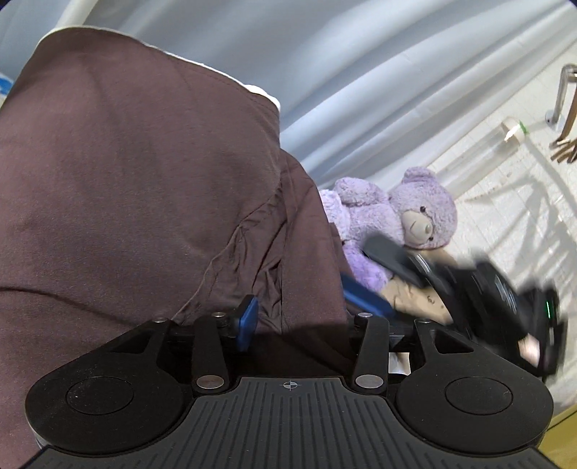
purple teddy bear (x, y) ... [396, 216]
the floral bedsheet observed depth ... Not in this picture.
